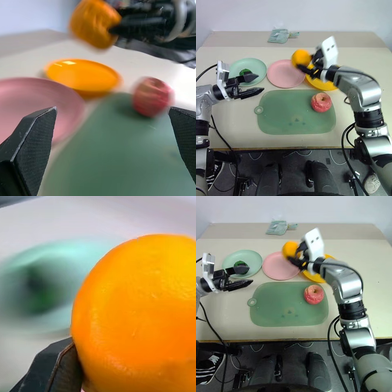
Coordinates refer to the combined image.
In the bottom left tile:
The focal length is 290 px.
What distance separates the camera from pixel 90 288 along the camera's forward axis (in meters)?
0.087

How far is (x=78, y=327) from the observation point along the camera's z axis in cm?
8.5

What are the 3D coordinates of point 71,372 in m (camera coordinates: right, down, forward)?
(-0.007, 0.022, 0.082)

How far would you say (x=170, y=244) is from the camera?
0.287 ft

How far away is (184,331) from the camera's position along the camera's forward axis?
7.3 cm

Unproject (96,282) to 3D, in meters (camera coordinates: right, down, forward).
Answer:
(0.000, -0.003, 0.087)

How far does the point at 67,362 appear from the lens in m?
0.079

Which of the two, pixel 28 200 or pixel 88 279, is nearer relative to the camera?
pixel 88 279

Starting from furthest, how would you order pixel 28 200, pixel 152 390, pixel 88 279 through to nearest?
1. pixel 28 200
2. pixel 88 279
3. pixel 152 390

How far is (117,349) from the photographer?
76 mm

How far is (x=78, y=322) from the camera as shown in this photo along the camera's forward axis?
86 mm

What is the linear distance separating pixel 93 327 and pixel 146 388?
0.071 ft

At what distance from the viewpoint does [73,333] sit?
0.286 ft

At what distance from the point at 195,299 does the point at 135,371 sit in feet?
0.081

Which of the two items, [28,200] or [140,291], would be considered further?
[28,200]
